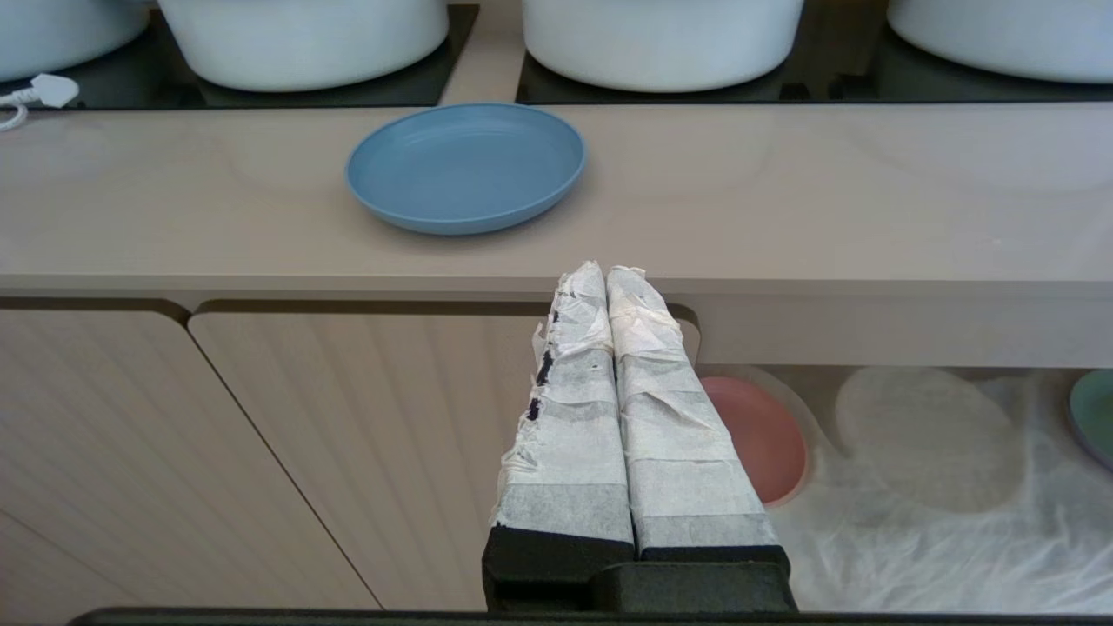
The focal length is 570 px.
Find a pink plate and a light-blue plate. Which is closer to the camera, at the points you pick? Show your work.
Pink plate: pixel (762, 435), depth ~ 78.1 cm
Light-blue plate: pixel (466, 166), depth ~ 50.2 cm
Depths: 50.2 < 78.1
Closer: light-blue plate
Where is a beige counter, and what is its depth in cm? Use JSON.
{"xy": [783, 200], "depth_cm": 46.4}
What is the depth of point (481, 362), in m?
0.46
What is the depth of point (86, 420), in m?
0.54
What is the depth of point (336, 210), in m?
0.47
